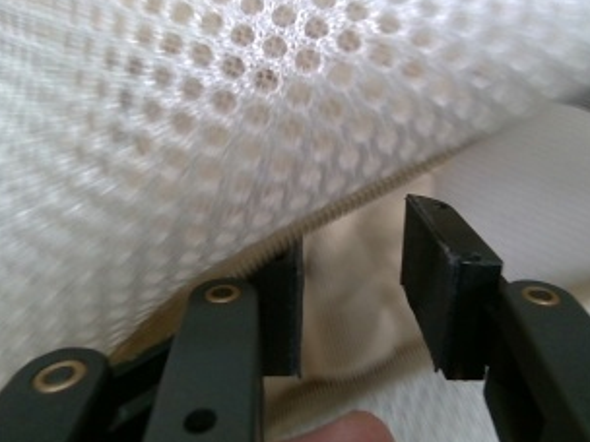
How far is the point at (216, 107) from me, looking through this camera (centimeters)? 7.9 cm
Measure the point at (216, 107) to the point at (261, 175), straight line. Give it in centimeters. 1.5 cm
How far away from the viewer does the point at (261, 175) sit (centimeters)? 7.9 cm
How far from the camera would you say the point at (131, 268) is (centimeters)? 8.7 cm
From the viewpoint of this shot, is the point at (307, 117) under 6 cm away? no
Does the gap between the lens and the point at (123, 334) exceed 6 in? no
